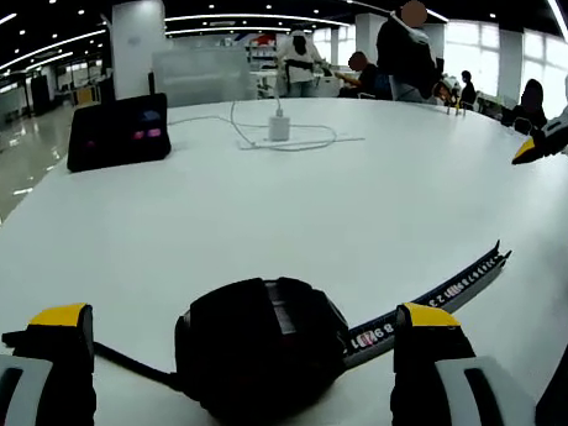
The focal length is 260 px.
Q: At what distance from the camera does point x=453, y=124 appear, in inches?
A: The camera is 35.6 in from point x=453, y=124.
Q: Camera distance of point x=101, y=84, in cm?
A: It's about 359.2 cm away.
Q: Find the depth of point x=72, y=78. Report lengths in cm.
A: Close to 359.1 cm.
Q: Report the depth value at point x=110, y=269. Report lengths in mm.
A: Estimated at 221 mm.
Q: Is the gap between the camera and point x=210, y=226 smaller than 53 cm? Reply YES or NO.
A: YES.
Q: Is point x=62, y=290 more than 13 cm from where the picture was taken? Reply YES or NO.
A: YES.
